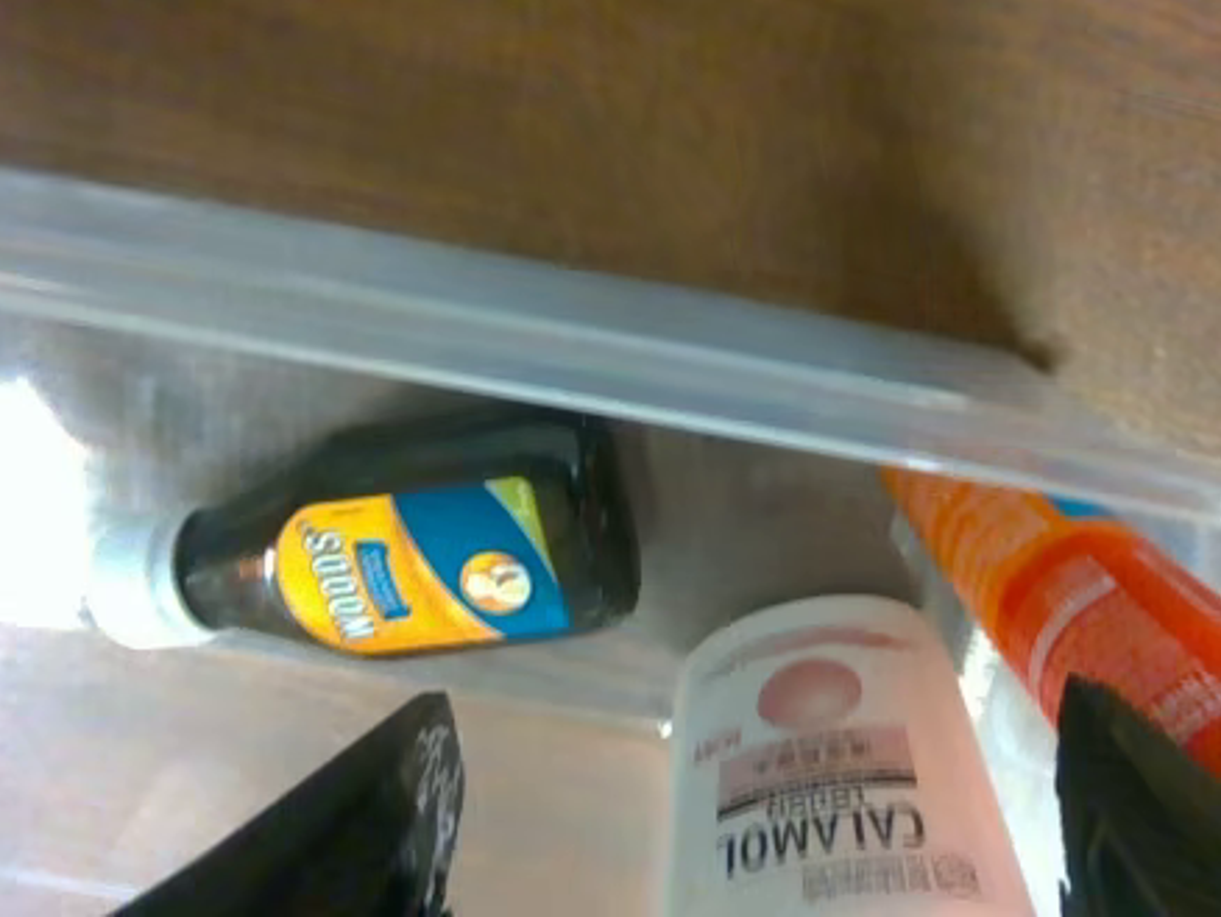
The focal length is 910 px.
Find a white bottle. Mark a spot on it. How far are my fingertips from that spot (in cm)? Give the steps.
Where the fingertips would meet: pixel (720, 745), depth: about 9.5 cm
White bottle: pixel (837, 820), depth: about 15.2 cm
Forward = object depth - fingertip depth = 15.2 - 9.5 = 5.7 cm
Right of the fingertips: about 2.0 cm
Down from the fingertips: about 3.4 cm
Straight-line distance = sqrt(forward^2 + right^2 + down^2) = sqrt(5.7^2 + 2.0^2 + 3.4^2) = 6.9 cm
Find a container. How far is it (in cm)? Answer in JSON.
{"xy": [112, 344], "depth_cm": 20.3}
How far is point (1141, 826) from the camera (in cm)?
7.5
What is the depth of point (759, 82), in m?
0.184
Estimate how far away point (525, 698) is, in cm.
23.2
